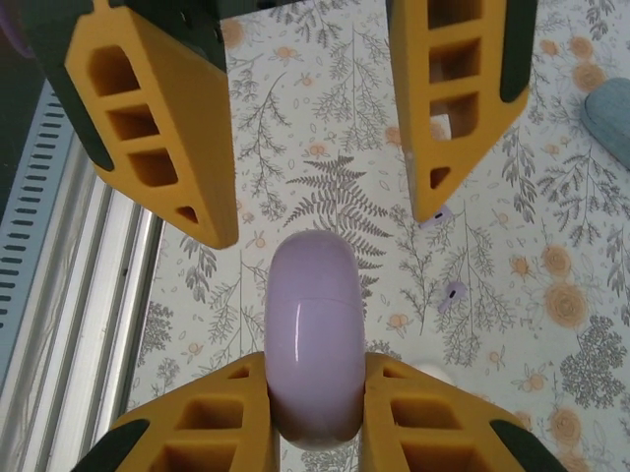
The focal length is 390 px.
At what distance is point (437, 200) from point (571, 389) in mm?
347

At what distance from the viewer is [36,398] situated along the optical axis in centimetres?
31.0

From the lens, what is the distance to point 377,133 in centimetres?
39.3

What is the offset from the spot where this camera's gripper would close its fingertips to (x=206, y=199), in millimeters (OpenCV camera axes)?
(-29, -44, 8)

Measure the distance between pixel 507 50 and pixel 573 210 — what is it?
381 millimetres

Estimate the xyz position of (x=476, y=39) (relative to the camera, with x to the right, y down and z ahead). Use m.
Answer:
(0.033, -0.040, 0.078)

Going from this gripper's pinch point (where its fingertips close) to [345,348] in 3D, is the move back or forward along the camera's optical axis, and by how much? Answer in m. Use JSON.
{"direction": "back", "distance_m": 0.022}

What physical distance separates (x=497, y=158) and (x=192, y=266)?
0.32 meters

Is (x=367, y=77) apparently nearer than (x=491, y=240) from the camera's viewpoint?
No

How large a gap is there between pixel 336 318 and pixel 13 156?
41.3cm

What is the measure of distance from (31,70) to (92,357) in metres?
0.29

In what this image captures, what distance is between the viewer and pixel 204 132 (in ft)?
0.34

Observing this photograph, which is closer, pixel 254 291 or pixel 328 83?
pixel 254 291

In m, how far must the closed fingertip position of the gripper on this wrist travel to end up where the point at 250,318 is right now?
0.25

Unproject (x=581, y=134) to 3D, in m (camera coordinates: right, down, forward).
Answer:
(0.284, -0.108, 0.412)

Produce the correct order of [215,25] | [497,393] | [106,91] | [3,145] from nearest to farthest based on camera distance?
[106,91] → [215,25] → [497,393] → [3,145]

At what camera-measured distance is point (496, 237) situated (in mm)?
374

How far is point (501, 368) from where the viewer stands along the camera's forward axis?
1.125 feet

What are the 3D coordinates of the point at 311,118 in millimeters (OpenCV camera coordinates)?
(-5, -118, 392)

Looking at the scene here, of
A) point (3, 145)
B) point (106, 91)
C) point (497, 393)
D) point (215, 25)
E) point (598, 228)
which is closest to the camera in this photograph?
point (106, 91)

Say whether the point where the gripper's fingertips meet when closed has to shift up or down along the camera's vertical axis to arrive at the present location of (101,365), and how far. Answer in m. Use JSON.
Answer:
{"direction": "down", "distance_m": 0.074}

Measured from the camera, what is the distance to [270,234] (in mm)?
358

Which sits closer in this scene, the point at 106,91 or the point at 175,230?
the point at 106,91

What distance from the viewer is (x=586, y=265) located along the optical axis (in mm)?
374

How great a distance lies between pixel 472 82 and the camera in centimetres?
8.2

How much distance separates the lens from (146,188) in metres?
0.10

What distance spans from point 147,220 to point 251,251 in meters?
0.10
